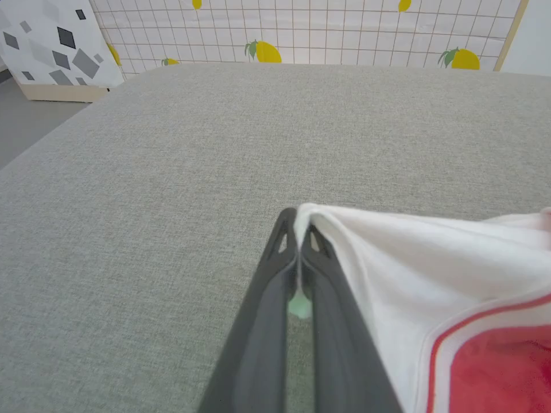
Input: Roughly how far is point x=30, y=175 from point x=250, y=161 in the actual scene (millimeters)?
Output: 203 mm
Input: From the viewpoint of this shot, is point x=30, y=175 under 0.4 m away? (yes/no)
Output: yes
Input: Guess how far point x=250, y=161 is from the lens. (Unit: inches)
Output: 8.9 in
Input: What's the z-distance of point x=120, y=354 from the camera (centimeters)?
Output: 14.4 cm
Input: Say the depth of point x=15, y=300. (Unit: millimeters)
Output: 168 mm
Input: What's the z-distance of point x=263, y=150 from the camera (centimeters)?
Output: 23.5 cm
